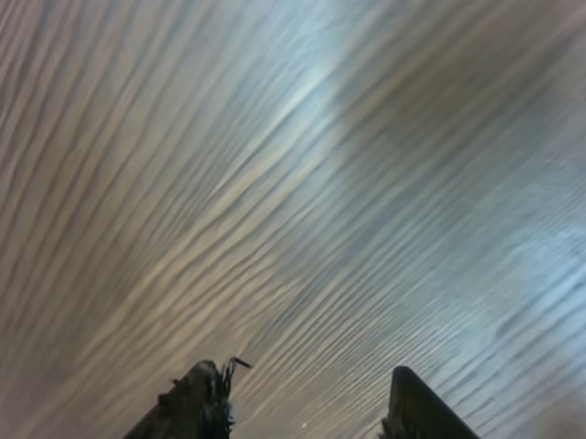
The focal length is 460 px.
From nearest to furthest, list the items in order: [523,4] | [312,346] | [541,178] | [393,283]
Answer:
[523,4] < [541,178] < [393,283] < [312,346]

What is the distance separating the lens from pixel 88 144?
0.248 metres

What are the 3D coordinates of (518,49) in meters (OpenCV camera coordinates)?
(0.098, -0.074, 0.192)

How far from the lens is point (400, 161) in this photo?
22.1 centimetres

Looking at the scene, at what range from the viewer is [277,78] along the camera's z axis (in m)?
0.217

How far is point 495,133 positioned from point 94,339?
27.2 cm

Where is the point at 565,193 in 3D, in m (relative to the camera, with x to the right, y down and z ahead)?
(0.132, -0.013, 0.212)

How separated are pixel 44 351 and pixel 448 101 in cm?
30.3

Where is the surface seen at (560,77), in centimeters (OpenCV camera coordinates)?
(11.8, -6.3, 19.3)

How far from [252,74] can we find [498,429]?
255 millimetres

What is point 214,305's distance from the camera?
10.82 inches

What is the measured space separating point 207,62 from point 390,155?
0.099 meters

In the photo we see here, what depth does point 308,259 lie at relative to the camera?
25.2cm

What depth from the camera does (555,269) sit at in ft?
0.747

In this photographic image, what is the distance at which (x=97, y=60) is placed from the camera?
0.752 feet

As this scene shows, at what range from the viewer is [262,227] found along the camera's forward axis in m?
0.249

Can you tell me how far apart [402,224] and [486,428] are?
149 millimetres

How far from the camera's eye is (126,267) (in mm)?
276

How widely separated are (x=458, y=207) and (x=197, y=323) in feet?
0.552

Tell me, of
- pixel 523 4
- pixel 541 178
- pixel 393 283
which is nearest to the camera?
pixel 523 4

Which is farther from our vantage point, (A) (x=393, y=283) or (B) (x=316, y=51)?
(A) (x=393, y=283)

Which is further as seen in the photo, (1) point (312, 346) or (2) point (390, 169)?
(1) point (312, 346)

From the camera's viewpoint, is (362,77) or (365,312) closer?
(362,77)
